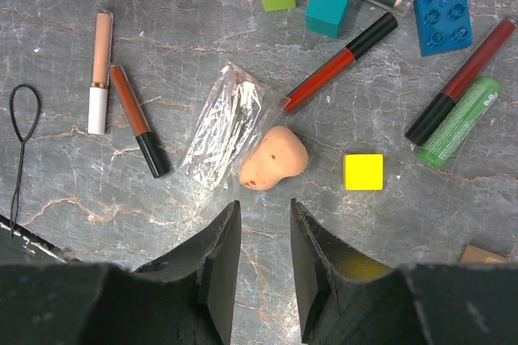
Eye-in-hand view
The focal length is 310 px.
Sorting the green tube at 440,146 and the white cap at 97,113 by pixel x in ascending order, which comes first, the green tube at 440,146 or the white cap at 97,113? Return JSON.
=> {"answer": "the white cap"}
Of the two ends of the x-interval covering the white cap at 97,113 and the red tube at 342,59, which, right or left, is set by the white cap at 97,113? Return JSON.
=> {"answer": "left"}
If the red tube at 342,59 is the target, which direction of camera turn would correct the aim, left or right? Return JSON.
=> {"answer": "right"}
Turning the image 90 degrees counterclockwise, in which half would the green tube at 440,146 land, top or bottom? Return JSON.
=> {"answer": "top"}
